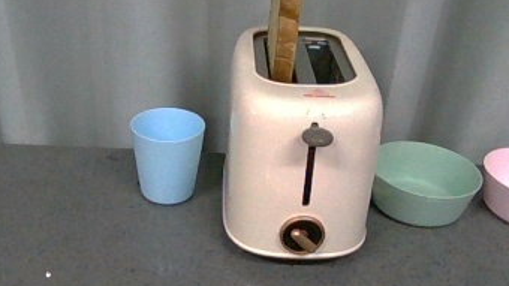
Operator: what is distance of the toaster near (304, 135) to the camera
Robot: Approx. 47.4 centimetres
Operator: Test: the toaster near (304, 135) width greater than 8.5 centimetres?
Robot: Yes
